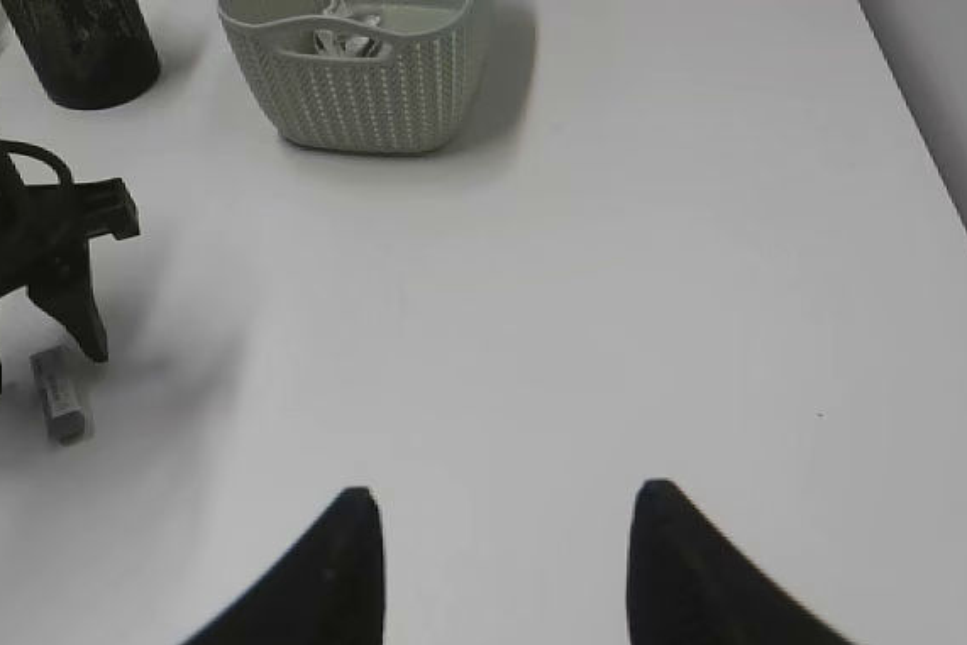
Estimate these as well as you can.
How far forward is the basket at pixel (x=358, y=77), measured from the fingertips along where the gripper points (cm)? 40.0 cm
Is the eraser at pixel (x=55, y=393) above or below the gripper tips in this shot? above
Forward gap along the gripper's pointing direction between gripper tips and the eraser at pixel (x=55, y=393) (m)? 0.266 m
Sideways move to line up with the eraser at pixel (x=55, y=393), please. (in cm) left 21.3 cm
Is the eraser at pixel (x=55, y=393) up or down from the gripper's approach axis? down
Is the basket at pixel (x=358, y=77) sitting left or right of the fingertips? left
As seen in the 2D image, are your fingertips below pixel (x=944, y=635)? no
